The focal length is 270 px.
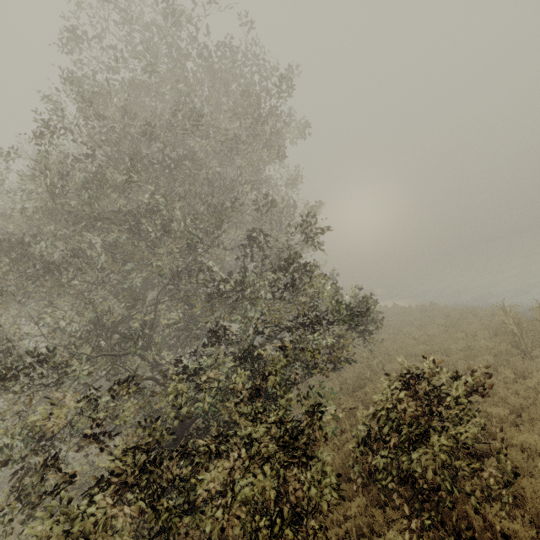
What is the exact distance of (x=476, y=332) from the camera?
14.5m

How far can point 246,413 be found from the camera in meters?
6.70

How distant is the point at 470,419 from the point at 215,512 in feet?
16.6

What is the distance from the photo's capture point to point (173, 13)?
7859 millimetres

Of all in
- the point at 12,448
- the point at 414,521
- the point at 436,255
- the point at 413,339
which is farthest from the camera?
the point at 436,255

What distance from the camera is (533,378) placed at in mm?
8422

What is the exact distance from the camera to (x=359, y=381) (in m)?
13.2

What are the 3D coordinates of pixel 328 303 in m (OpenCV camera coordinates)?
(2.15, 1.22, 9.92)

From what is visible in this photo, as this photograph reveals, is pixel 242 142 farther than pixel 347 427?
No

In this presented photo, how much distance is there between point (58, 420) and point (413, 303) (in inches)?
1182

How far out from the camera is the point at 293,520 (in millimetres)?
3602

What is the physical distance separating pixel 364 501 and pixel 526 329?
11780 mm

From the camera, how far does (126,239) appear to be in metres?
6.48

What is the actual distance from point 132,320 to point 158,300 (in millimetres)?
899

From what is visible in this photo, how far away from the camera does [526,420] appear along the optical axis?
7445mm

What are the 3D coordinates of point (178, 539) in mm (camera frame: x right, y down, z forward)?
(-1332, 3924, 3930)

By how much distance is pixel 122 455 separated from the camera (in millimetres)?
4055

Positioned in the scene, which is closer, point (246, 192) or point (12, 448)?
point (12, 448)

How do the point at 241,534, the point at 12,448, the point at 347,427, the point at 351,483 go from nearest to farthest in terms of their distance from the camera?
the point at 12,448
the point at 241,534
the point at 351,483
the point at 347,427

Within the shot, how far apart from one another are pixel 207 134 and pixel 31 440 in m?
8.19

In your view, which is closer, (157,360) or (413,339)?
(157,360)

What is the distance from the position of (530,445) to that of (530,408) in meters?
1.58

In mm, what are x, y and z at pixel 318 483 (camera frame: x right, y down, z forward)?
(654, 2871, 3639)
